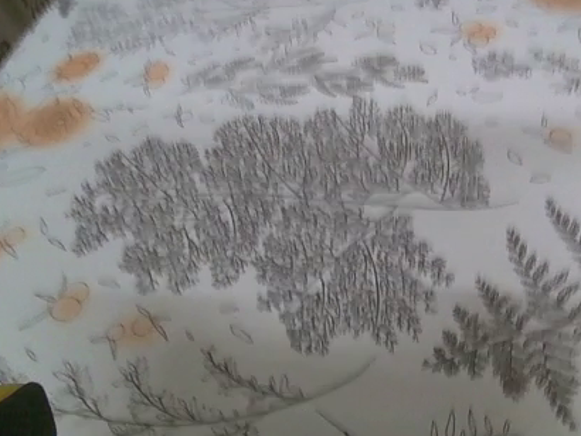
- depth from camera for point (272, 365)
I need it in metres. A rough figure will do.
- Roughly 0.16 m.
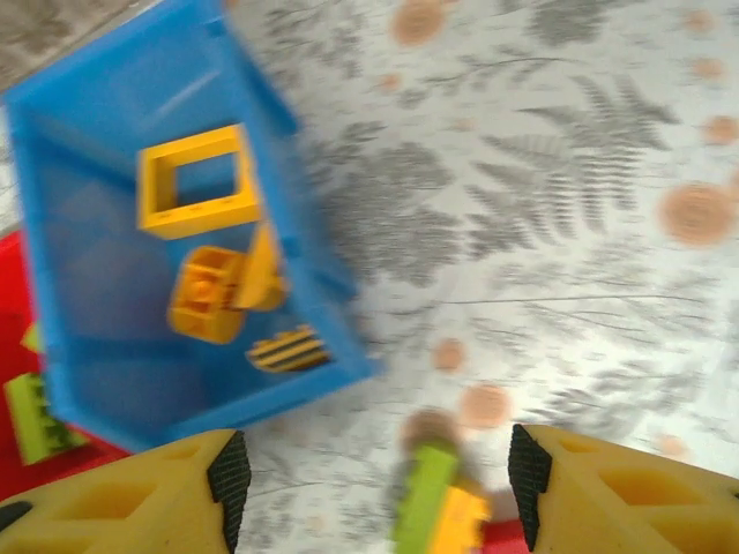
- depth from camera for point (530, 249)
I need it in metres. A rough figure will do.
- Roughly 0.29 m.
